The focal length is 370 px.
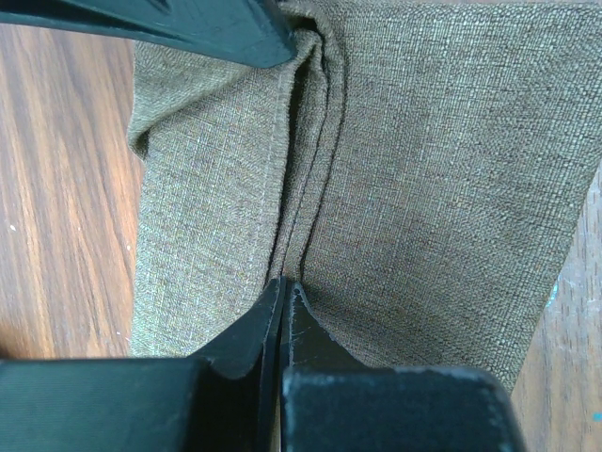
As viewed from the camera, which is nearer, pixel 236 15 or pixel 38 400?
pixel 38 400

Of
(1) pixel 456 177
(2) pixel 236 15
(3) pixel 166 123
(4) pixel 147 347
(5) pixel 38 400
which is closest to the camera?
(5) pixel 38 400

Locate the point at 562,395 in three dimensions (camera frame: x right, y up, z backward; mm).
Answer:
(86, -56, -123)

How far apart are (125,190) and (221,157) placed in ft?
0.24

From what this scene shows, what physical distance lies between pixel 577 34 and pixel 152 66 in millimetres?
142

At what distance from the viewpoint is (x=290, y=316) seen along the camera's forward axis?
0.10 meters

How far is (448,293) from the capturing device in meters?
0.12

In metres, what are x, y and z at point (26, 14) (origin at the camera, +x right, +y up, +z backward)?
(-0.066, 0.050, -0.086)

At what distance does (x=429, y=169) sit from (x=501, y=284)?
1.68 inches

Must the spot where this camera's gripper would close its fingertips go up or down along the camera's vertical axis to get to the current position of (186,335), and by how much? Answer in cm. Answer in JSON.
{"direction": "down", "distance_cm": 2.4}

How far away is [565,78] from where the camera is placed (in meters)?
0.10

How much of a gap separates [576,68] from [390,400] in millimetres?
109

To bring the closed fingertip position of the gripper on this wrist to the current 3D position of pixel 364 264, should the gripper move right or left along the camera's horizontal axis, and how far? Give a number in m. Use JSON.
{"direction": "right", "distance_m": 0.029}

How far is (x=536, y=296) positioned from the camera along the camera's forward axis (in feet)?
0.36

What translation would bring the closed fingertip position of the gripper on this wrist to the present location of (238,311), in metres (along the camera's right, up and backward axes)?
(-0.020, -0.010, -0.005)

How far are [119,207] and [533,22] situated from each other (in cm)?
18.7

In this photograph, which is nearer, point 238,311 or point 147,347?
point 238,311

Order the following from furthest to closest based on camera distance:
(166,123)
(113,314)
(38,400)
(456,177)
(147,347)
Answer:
(113,314) > (147,347) > (166,123) > (456,177) > (38,400)

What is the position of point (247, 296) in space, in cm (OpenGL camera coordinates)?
(-2.4, -2.7, -15.0)

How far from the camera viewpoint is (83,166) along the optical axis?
7.60 inches

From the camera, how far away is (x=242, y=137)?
0.14 m

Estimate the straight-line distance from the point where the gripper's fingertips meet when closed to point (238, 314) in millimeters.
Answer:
24

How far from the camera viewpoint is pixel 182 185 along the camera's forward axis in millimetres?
152

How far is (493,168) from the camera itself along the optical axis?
11.0cm

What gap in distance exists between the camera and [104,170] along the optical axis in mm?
188

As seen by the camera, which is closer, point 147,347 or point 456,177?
point 456,177

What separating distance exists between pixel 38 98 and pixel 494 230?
9.19 inches
